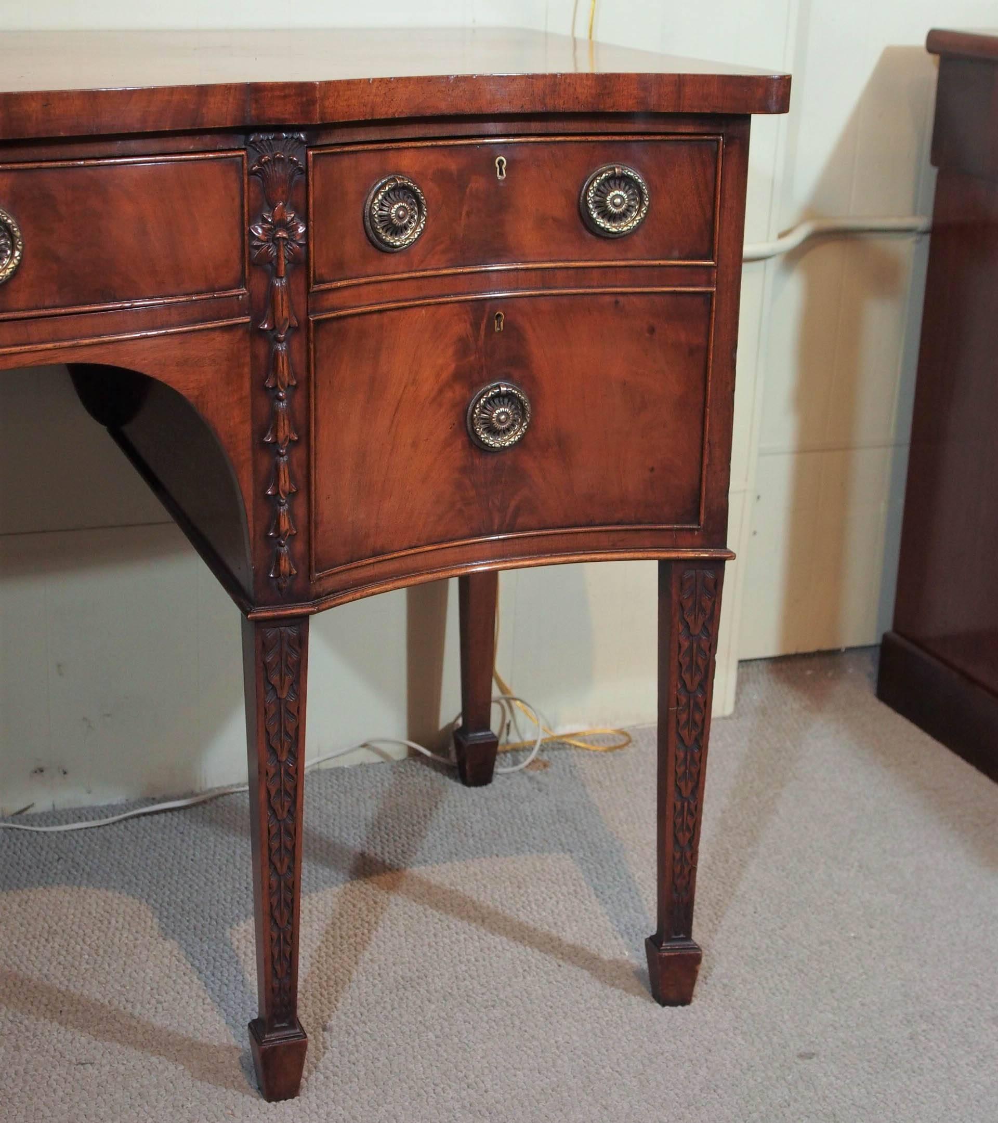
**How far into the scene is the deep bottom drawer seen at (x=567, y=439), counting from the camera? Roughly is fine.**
2.1 m

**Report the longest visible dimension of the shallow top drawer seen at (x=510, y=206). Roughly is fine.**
0.4 m

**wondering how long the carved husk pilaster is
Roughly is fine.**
0.4 m

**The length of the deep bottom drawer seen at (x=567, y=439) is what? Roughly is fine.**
0.4 m

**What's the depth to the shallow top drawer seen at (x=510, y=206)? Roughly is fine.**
2.0 m

